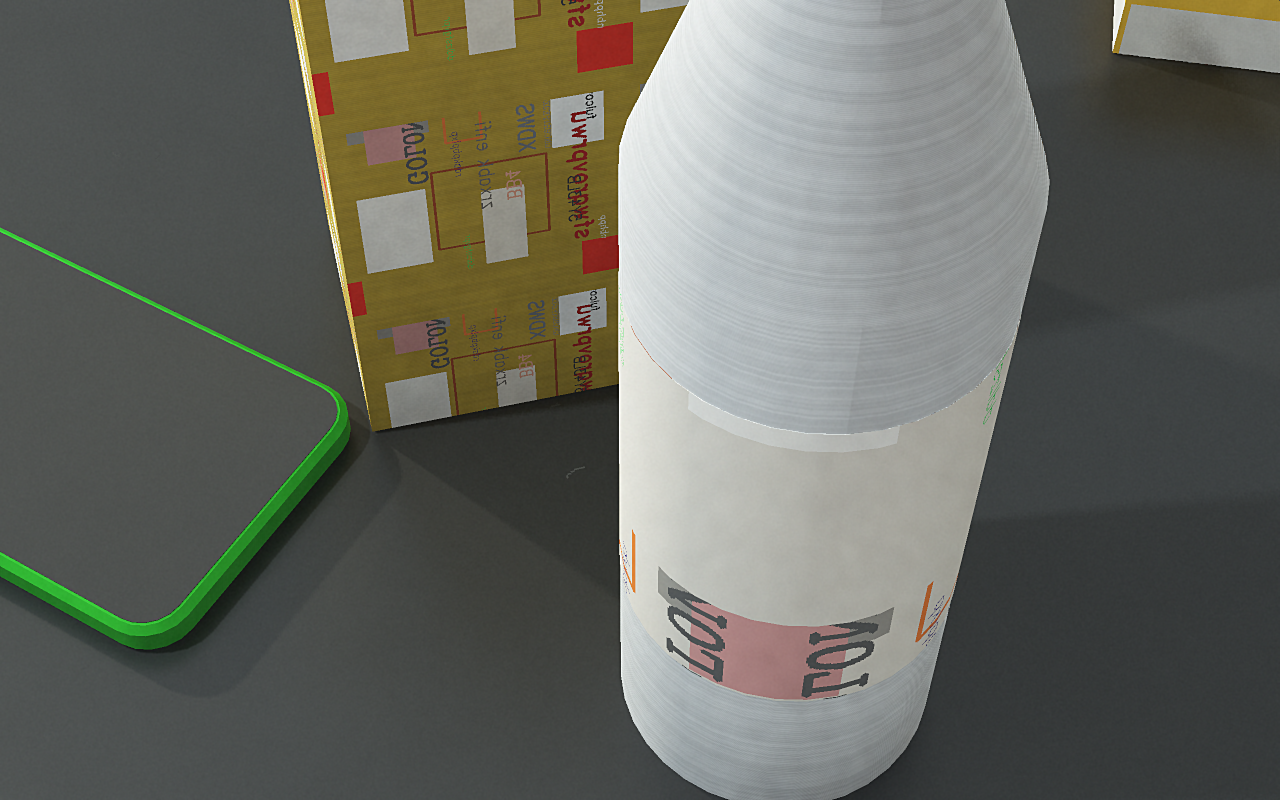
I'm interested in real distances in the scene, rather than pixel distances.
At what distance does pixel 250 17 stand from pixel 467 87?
0.17 metres

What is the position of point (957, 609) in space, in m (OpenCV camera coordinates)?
(0.063, 0.042, 0.388)

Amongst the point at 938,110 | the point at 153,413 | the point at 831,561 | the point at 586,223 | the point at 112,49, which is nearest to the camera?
the point at 938,110

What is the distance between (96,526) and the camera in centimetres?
38.9

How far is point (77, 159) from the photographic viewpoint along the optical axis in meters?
0.47

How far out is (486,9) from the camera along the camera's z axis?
1.090 feet

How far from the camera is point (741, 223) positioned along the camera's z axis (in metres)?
0.25

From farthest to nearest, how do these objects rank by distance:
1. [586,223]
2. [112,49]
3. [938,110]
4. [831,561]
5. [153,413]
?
1. [112,49]
2. [153,413]
3. [586,223]
4. [831,561]
5. [938,110]

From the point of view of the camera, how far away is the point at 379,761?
367 millimetres

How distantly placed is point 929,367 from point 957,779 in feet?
0.42

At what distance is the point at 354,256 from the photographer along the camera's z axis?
37.1cm

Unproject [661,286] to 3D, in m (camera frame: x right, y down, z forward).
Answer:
(0.003, -0.015, 0.264)

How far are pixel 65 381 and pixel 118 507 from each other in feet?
0.12

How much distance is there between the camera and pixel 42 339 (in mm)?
419

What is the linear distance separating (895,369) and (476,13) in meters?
0.11

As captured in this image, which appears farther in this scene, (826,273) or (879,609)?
(879,609)

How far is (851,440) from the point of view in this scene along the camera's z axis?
0.27 metres

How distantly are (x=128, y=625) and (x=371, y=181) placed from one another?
0.10 metres

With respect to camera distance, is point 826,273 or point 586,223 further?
point 586,223

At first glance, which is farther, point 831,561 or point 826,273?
point 831,561

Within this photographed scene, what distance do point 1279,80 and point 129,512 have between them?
0.972ft

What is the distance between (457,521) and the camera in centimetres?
40.0

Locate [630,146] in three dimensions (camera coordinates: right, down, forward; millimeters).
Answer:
(-1, -35, 266)
